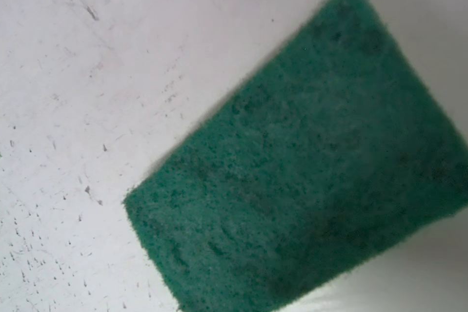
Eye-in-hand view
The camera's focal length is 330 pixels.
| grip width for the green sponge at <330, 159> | 6.7 centimeters. |
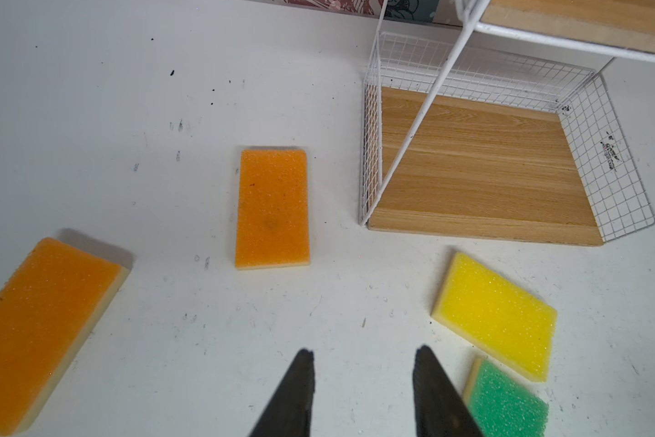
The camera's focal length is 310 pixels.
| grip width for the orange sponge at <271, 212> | 6.6 centimeters. |
